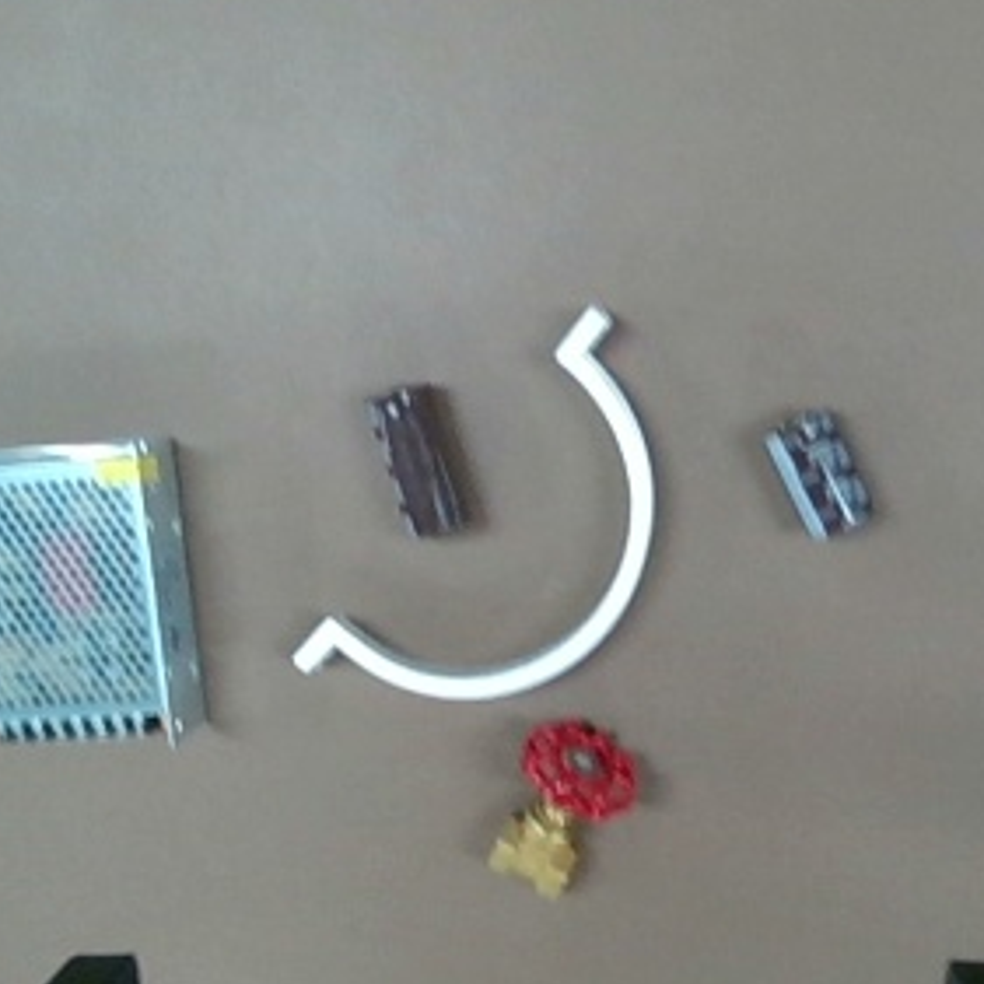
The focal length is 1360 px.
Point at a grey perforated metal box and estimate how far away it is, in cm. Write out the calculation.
Pixel: (50, 544)
Opposite edges: (42, 445), (74, 737)
Span in the image = sqrt((74 - 42)^2 + (737 - 445)^2) = 294 px
Real span ≈ 12.6 cm
Depth = focal length * real span / span in the image = 1360 * 12.6 / 294 = 58.3 cm
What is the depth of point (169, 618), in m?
0.58
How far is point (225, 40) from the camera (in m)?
0.57
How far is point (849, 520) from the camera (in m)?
0.55
